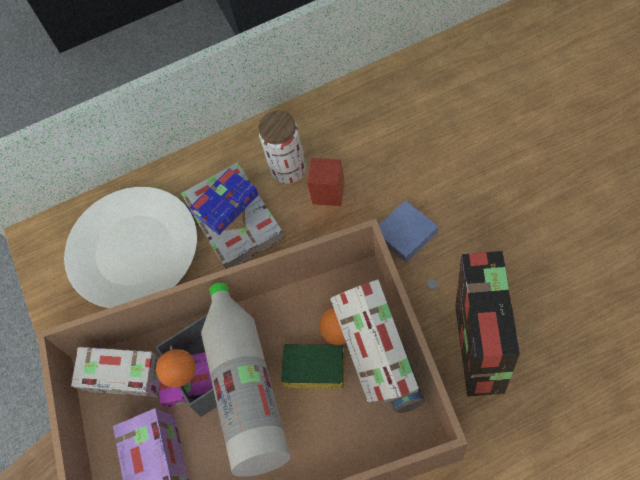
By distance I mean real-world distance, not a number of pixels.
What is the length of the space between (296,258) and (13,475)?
0.60 m

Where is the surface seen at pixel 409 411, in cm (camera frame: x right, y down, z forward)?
(14.8, 28.4, 126.6)

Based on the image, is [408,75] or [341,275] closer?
[341,275]

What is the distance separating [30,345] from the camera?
219.9 cm

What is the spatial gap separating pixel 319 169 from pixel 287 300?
0.809 ft

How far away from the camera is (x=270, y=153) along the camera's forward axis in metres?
1.40

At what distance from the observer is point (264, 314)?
4.504 ft

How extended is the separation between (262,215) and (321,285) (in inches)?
6.98

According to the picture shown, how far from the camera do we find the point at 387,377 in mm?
1163

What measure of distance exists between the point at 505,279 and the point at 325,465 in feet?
1.38

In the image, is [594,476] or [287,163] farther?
[287,163]

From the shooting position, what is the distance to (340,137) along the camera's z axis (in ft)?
5.02

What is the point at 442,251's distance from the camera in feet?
4.57

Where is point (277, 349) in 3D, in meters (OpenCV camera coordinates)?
(-0.074, 0.192, 1.340)

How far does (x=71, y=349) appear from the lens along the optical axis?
1345mm

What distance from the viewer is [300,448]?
49.56 inches

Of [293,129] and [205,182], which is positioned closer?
[293,129]
